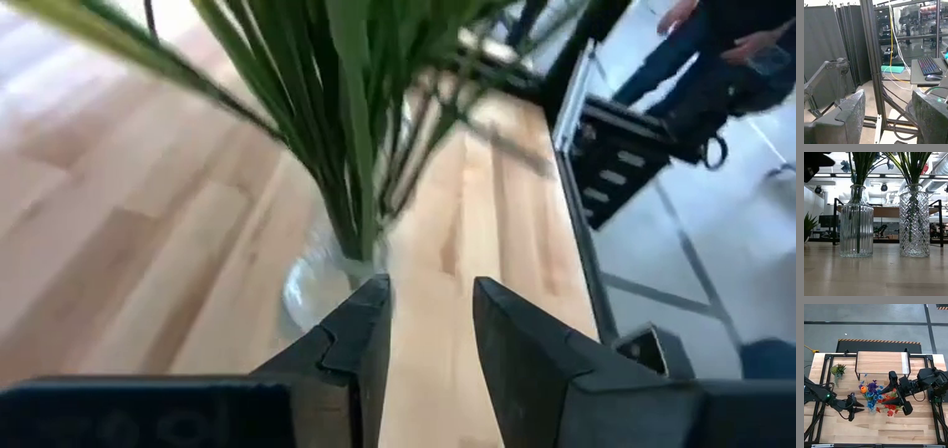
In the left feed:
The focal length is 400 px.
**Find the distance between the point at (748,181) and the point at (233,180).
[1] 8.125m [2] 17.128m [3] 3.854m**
[3] 3.854m

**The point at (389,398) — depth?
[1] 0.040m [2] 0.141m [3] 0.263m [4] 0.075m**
[3] 0.263m

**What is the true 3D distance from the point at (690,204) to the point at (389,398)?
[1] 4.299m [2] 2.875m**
[2] 2.875m

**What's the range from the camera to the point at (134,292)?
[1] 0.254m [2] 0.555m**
[1] 0.254m

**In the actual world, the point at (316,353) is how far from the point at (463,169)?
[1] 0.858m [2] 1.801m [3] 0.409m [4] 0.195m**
[3] 0.409m

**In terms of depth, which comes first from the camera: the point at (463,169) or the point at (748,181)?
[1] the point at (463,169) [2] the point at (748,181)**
[1] the point at (463,169)

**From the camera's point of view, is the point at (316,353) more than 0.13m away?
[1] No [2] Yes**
[1] No

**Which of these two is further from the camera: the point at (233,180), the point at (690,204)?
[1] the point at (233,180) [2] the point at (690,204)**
[2] the point at (690,204)

